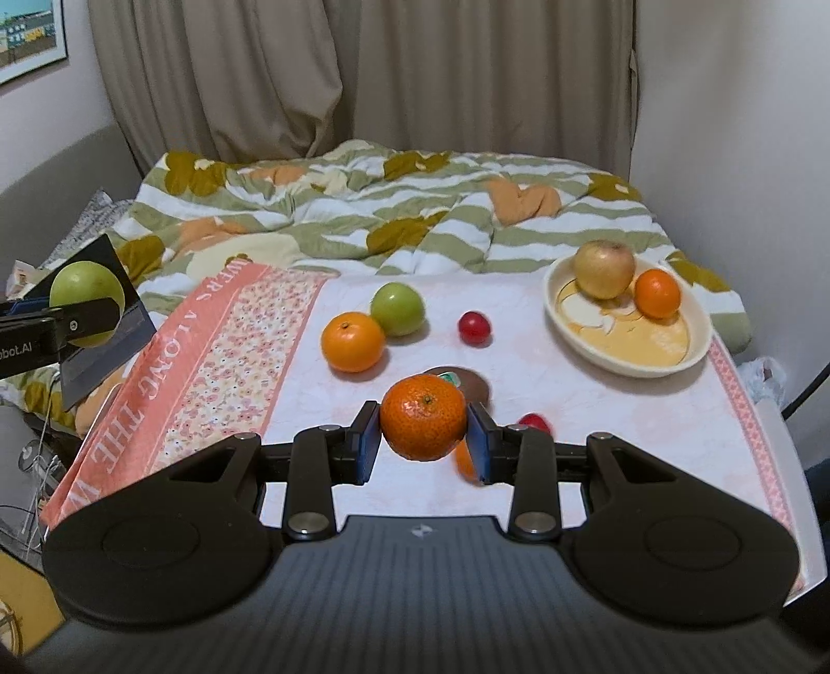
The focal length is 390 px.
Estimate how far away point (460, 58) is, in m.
1.173
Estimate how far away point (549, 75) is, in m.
1.184
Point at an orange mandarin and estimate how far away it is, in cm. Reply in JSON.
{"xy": [353, 341], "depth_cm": 34.0}
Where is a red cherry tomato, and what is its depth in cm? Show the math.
Pixel: (473, 327)
Endpoints: (474, 311), (474, 345)
Apparent size = 345 - 311 = 34 px
Actual size ≈ 3.2 cm
Distance from the camera = focal length * actual size / apparent size = 390 * 3.2 / 34 = 36.7 cm
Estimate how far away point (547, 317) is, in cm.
40.8
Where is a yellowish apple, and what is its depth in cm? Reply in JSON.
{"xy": [603, 270], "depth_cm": 38.1}
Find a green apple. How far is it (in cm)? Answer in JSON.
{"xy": [398, 309], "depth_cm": 37.1}
